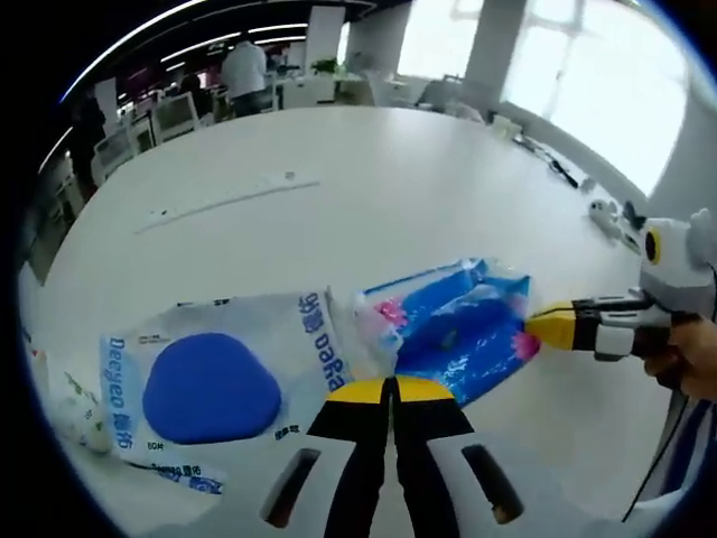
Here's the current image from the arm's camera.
Prompt: Estimate the distance that separates the desk at x=370, y=191 and the blue pack at x=459, y=325. I need it in cm.
Response: 20.7

Prompt: Is the spot at pixel x=402, y=294 more in the foreground than the white pouch at x=213, y=381? True or false?
Response: false

Prompt: What is the depth value of the desk at x=370, y=191 (cm)?
Response: 28.7

